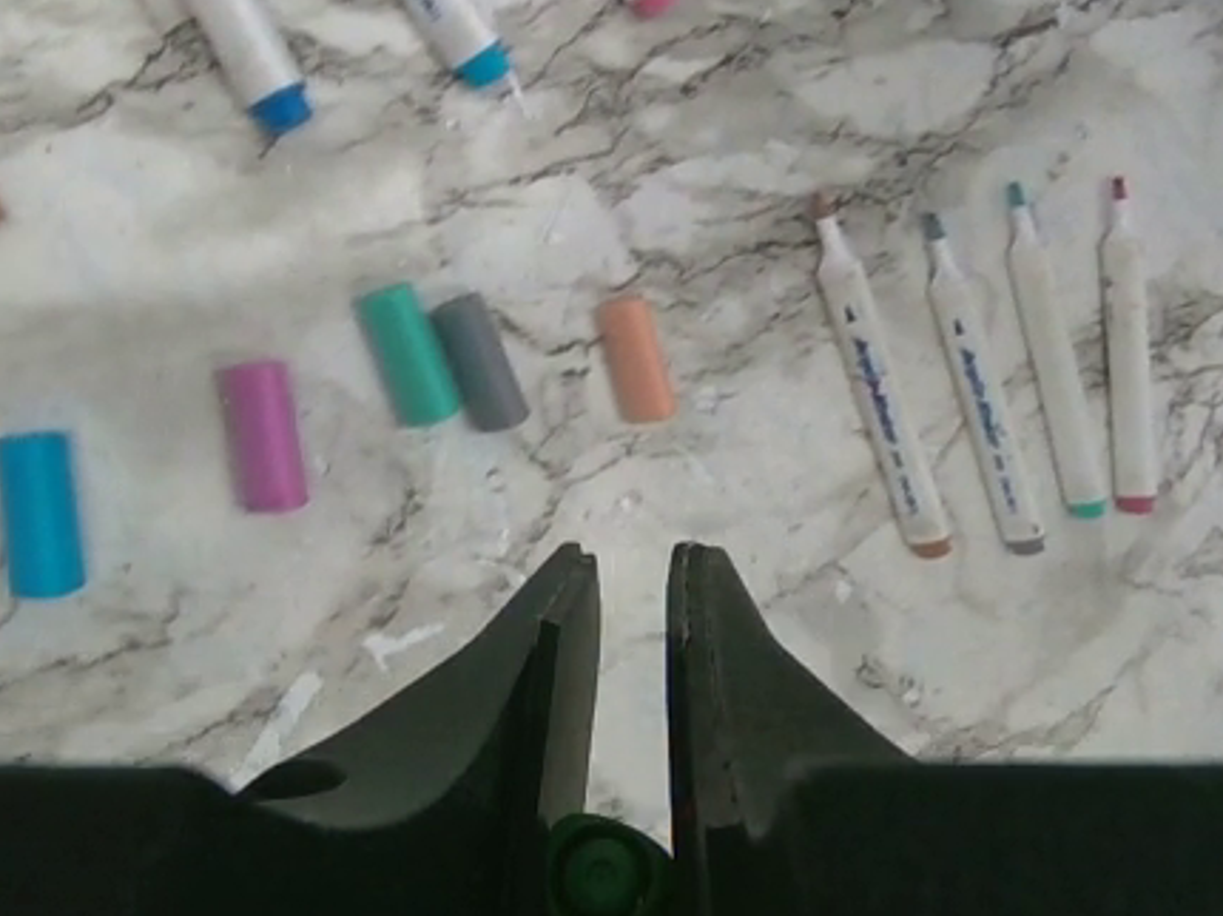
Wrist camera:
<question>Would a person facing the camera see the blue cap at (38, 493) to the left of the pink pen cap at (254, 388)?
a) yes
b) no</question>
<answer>b</answer>
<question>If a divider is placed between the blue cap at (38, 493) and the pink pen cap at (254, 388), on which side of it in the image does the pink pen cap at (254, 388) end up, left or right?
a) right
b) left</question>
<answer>a</answer>
